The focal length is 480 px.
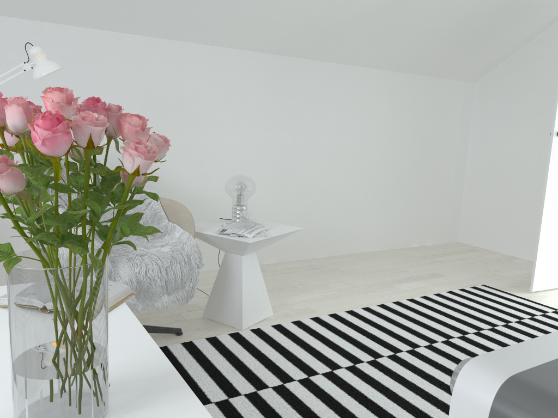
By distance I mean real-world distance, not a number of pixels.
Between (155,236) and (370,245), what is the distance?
2.47 metres

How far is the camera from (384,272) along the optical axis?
12.4 ft

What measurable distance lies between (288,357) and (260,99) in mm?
2028

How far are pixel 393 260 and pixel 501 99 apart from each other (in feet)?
6.22

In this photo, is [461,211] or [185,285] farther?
[461,211]

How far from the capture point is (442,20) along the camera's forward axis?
12.2 feet

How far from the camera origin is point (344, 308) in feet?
9.72

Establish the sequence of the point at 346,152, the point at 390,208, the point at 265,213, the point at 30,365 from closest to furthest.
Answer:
the point at 30,365
the point at 265,213
the point at 346,152
the point at 390,208

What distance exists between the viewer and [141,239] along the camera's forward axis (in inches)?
95.2

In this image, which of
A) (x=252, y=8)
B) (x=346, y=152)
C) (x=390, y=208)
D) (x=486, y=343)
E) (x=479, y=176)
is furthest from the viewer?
(x=479, y=176)

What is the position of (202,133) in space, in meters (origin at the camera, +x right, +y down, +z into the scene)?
(-0.54, -0.54, 3.43)

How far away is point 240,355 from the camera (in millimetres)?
2285

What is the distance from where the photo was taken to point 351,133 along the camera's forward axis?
4112 mm

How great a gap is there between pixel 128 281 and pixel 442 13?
9.94 ft

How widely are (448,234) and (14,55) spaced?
4.09m

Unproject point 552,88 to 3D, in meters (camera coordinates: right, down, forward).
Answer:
(2.36, -1.04, 4.16)

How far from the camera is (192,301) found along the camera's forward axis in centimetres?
297

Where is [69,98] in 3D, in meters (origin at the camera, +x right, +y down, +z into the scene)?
(-0.35, -0.18, 0.80)

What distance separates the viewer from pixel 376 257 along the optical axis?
13.9 ft

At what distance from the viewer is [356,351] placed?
7.80ft

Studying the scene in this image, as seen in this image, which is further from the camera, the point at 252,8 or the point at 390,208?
the point at 390,208

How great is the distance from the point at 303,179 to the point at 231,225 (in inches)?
55.5
